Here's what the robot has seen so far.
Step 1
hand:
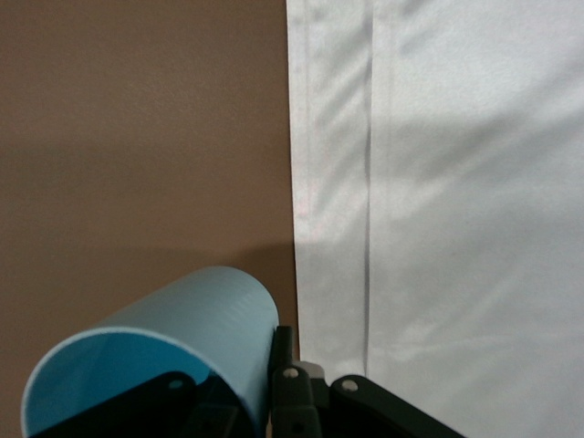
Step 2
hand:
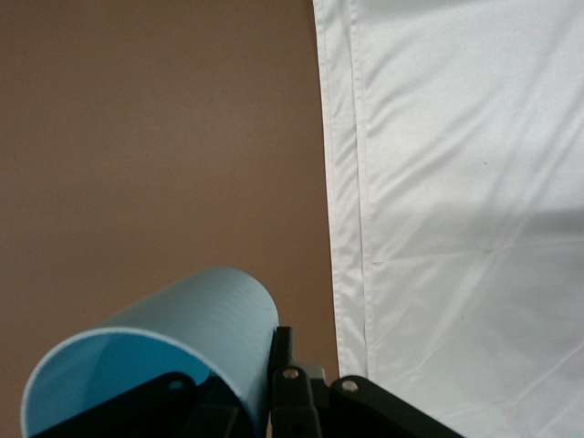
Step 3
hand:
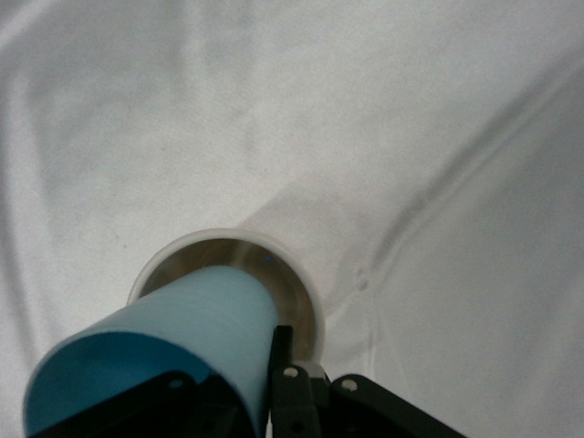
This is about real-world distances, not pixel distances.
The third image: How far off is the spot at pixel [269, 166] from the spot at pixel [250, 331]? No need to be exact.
140 mm
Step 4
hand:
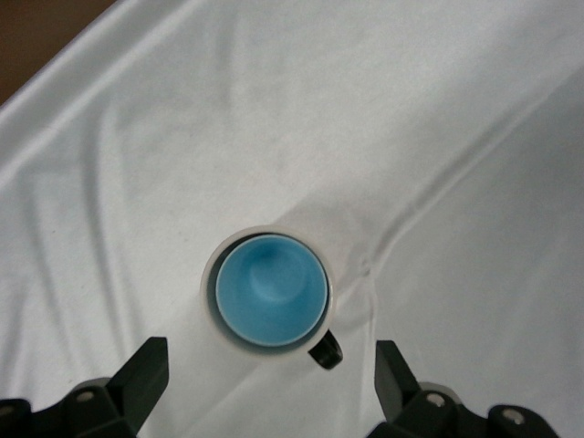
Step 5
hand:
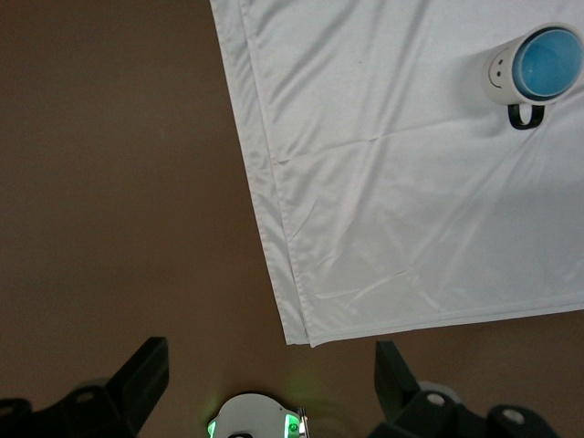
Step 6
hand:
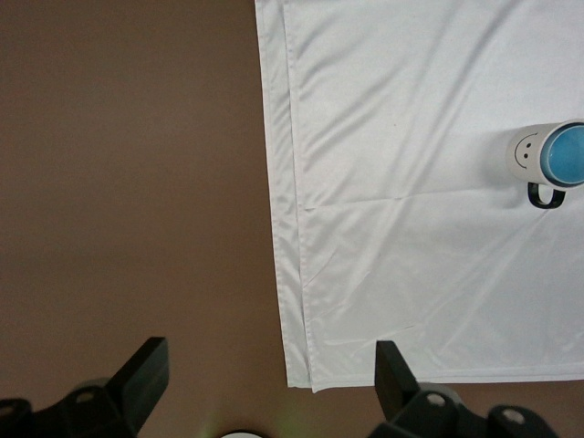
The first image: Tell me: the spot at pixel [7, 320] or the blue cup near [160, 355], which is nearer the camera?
the blue cup near [160, 355]
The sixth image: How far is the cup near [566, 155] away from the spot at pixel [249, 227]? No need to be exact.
465 mm
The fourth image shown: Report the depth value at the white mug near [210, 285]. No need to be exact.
245 mm
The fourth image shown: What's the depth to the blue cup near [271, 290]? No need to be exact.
259 mm
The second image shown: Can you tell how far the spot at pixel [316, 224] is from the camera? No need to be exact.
491 mm
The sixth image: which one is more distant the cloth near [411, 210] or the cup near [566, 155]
the cloth
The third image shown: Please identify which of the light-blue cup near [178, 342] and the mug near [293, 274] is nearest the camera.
the light-blue cup
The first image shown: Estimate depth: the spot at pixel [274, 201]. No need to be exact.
205 mm
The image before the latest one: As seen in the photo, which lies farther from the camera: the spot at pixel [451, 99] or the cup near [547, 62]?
the spot at pixel [451, 99]
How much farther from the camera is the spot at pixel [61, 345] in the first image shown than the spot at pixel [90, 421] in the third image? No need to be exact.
23 mm
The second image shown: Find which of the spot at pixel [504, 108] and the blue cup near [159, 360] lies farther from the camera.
the spot at pixel [504, 108]
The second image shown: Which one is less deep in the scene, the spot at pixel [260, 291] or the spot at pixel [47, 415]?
the spot at pixel [47, 415]
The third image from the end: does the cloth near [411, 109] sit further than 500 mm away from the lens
no
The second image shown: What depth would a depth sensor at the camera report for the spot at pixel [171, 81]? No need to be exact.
473 mm
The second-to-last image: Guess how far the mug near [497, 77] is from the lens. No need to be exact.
474 mm
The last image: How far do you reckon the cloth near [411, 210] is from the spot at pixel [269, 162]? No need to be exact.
242 mm
